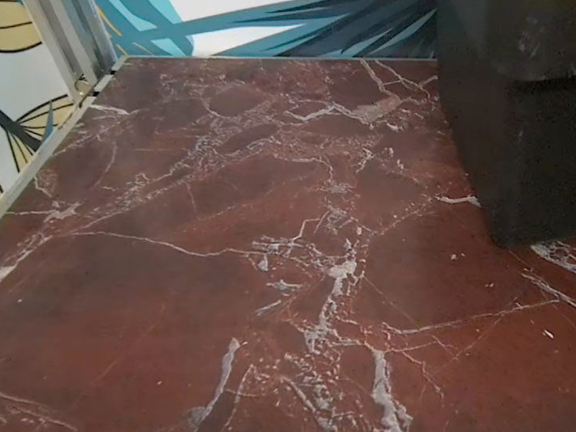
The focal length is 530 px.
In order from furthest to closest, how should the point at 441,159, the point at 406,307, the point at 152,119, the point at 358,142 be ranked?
the point at 152,119
the point at 358,142
the point at 441,159
the point at 406,307

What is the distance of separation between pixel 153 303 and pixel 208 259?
1.27 inches

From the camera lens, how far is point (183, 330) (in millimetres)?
260

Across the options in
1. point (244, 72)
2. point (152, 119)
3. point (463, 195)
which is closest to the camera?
point (463, 195)

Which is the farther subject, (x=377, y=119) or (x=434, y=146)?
(x=377, y=119)

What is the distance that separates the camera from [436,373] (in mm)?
216

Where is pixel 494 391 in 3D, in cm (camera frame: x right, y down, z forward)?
(8.5, 6.8, 20.5)

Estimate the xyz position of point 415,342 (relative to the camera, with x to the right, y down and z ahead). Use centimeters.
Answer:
(5.8, 5.3, 22.8)

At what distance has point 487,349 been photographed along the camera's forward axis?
0.218 meters

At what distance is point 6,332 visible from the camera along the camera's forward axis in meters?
0.279

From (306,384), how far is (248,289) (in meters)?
0.060

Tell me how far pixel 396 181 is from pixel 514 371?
0.424 ft

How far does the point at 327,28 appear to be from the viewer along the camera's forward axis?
0.436 metres

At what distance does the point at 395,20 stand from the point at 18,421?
0.340m

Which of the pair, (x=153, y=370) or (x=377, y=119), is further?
(x=377, y=119)

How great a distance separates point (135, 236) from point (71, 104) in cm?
23.7

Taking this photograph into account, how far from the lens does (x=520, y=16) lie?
6.22 inches

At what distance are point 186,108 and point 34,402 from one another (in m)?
0.203

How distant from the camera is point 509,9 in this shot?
15.9 cm

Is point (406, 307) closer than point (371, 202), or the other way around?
point (406, 307)

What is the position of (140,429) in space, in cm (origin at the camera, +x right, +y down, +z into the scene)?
(-5.5, 8.0, 23.0)

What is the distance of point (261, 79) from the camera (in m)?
0.404

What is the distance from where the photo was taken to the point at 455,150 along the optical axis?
12.32 inches
